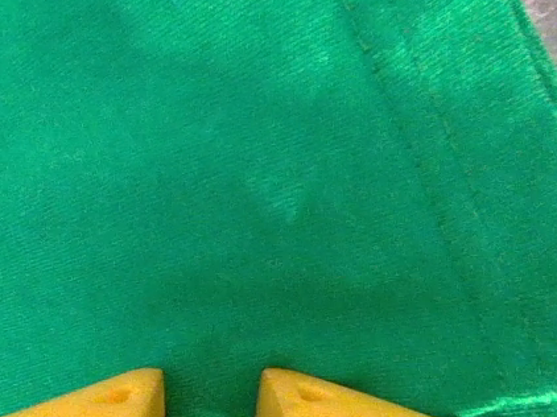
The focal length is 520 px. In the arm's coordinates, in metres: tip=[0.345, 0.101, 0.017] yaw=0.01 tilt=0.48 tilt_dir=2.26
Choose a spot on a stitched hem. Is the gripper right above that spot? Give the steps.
Stitched hem: pixel (407, 110)
Spot straight below the gripper: (216, 391)
Gap right in the image: about 0.030 m
Gap up in the image: about 0.050 m
Image right, in the arm's axes = (cos(yaw), sin(yaw)) = (cos(0.01), sin(0.01)) = (1.000, 0.010)
Image up, in the arm's axes = (-sin(yaw), cos(yaw)) = (-0.010, 1.000)
Move = gap right * image right + gap up * image up = 0.030 * (1.000, 0.010) + 0.050 * (-0.010, 1.000) = (0.029, 0.050) m
New position = tip + move = (0.345, 0.101) + (0.029, 0.050) = (0.374, 0.151) m
Distance to move = sqrt(0.029^2 + 0.050^2) = 0.058 m
Lined up (within 0.02 m)? 0.058 >= 0.02, so no
